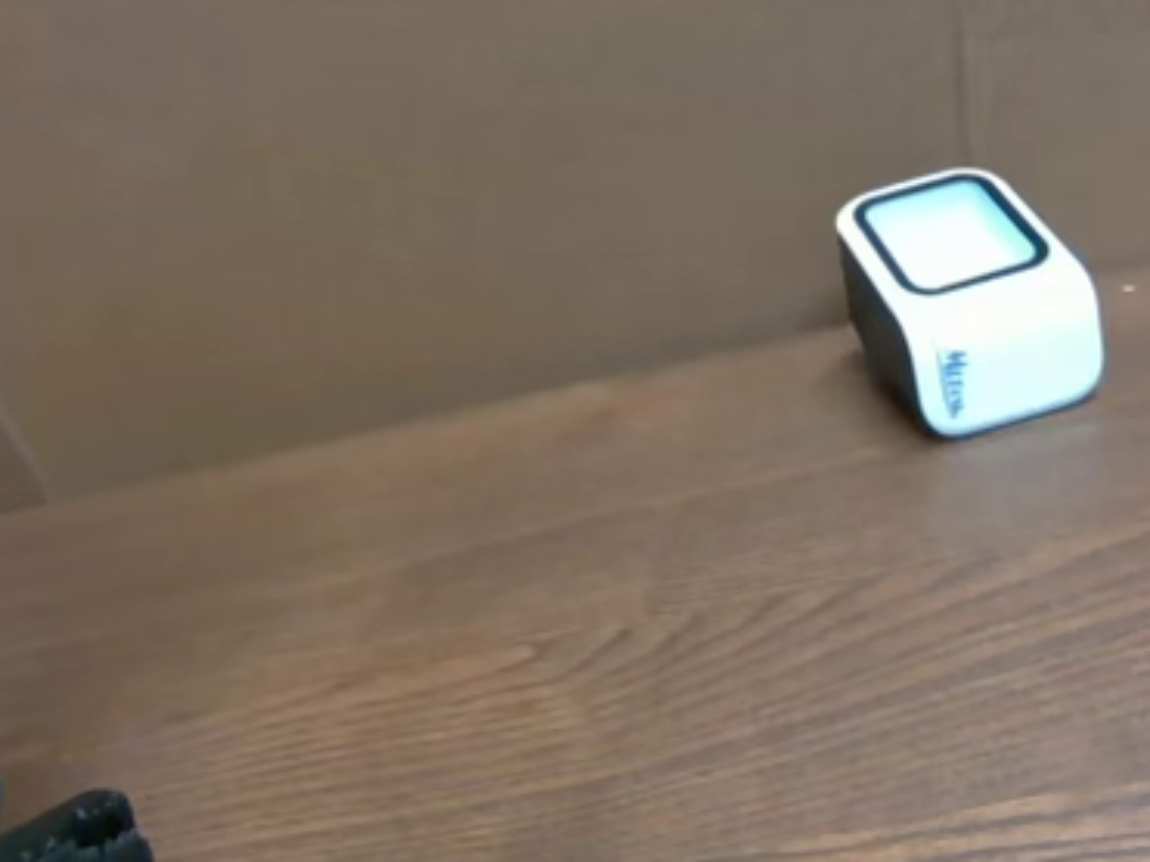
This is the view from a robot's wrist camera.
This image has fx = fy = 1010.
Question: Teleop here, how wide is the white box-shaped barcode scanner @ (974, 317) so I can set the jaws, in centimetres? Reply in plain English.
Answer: Side to side, the width of the white box-shaped barcode scanner @ (974, 317) is about 10.3cm.

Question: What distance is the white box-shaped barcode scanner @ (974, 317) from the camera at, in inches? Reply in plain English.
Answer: From the lens, the white box-shaped barcode scanner @ (974, 317) is about 17.5in away.

